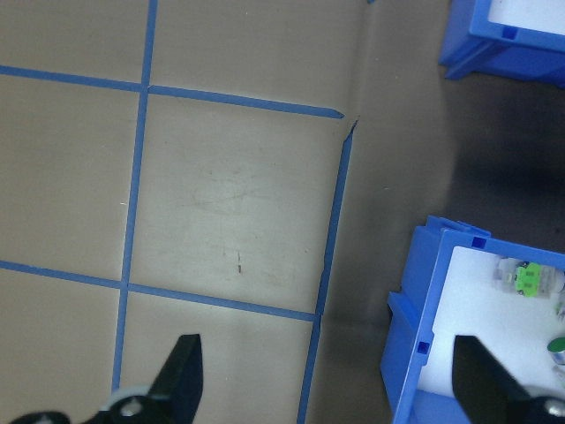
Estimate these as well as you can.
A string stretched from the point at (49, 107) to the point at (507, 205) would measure 0.52 m.
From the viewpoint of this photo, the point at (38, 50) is 0.46 m away.
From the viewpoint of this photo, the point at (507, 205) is 0.44 m away.
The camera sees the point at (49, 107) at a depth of 0.47 m.
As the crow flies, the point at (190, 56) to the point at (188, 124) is 0.07 m.
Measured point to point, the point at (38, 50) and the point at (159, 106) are 0.15 m apart.
